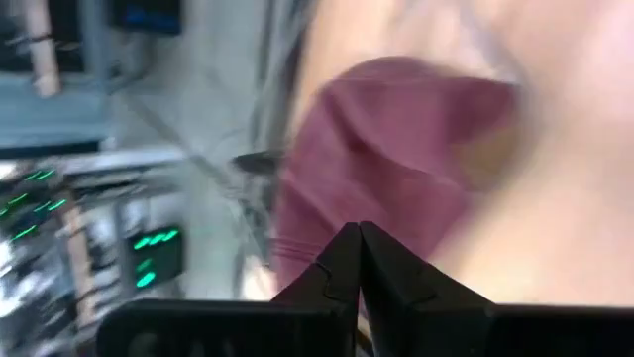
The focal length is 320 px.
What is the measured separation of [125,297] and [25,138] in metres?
1.694

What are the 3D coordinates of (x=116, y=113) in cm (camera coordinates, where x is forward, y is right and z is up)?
(318.7, -204.1, 68.4)

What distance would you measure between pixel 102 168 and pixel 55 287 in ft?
3.319

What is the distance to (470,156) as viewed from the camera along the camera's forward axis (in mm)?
241

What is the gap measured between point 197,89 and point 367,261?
8.201 ft

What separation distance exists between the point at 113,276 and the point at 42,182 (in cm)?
92.4

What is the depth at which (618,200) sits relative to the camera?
0.187m

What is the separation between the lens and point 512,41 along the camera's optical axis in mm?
210

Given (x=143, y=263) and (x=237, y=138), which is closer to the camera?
(x=237, y=138)

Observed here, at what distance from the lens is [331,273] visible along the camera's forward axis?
0.225ft

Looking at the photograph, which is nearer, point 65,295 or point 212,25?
point 212,25

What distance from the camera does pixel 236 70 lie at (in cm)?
193.2

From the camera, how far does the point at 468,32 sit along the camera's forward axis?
22.8 centimetres

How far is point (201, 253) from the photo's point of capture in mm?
2791

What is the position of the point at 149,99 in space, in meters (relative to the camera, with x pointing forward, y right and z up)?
(2.965, -1.591, 0.764)

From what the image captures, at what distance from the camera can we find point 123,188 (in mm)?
2788

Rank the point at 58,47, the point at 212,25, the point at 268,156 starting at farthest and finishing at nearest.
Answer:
the point at 58,47 > the point at 212,25 > the point at 268,156
